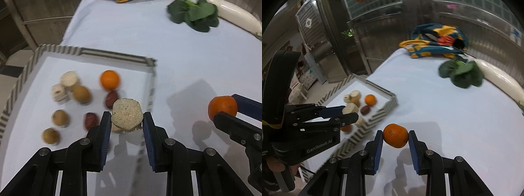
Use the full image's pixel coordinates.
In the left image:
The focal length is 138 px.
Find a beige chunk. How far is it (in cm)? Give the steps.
Pixel: (126, 115)
Edges: (111, 115), (142, 114)
Size in pixels = √((142 − 111)² + (115 − 114)²) = 31 px
Physical size ≈ 2.7 cm
Distance from the camera = focal length × physical size / size in pixels = 138 × 2.7 / 31 = 12.0 cm
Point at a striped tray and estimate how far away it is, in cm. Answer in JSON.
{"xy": [54, 51], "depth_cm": 23.7}
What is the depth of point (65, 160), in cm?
6.1
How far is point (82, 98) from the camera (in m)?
0.190
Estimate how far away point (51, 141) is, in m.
0.159
